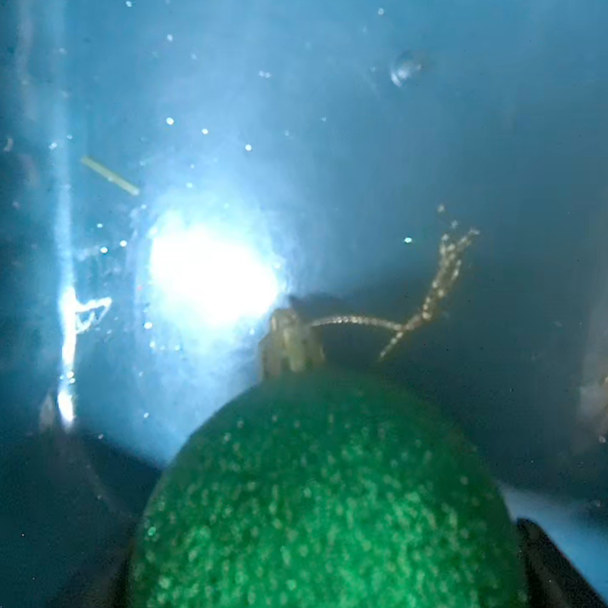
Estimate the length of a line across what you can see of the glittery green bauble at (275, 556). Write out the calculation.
Physical size ≈ 4.9 cm
Edge pixels: (134, 556), (519, 556)
Size in pixels = 519 - 134 = 385 px
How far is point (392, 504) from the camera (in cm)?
6.8
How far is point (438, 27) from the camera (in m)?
0.092
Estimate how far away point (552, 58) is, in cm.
9.0
